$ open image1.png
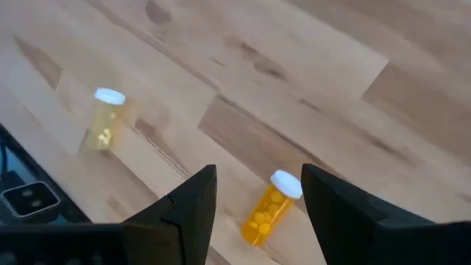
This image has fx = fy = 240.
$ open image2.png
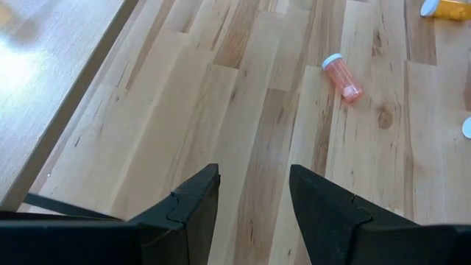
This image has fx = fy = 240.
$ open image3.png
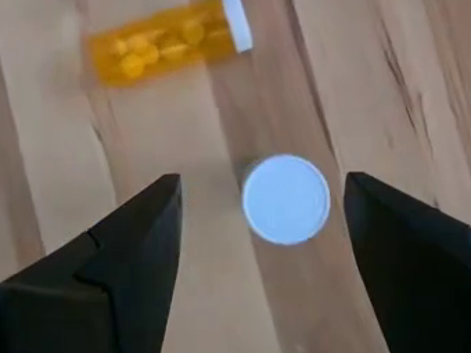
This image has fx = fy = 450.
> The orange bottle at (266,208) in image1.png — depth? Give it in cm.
around 19.7 centimeters
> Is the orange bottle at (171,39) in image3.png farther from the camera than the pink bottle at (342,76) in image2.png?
nope
